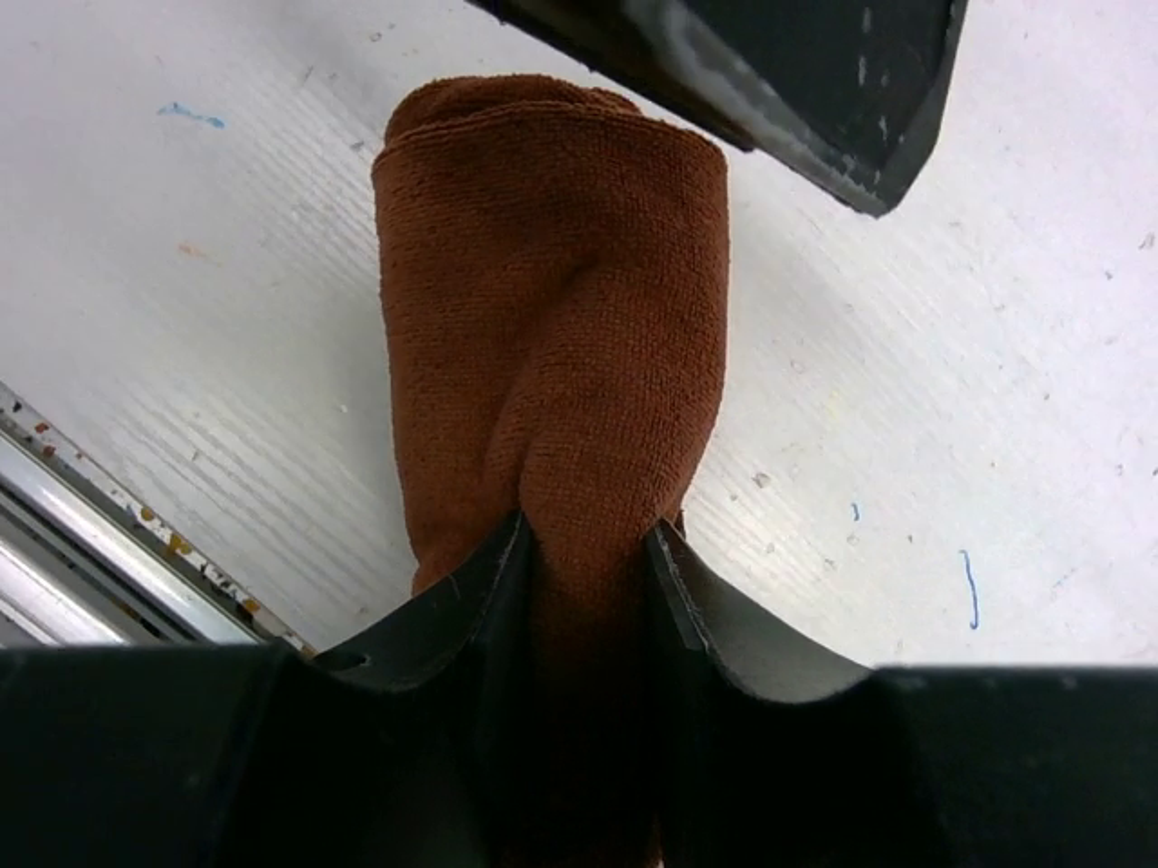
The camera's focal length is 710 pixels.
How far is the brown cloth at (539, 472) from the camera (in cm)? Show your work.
Real size ≈ 6.0 cm
Opposite edges: (403, 478), (695, 467)
Size in pixels = √((695 - 403)² + (478 - 467)²) = 292 px
Distance from the camera = focal length × real size / size in pixels = 710 × 6.0 / 292 = 14.6 cm
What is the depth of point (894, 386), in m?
0.215
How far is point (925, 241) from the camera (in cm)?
22.1
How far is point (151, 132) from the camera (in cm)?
18.6
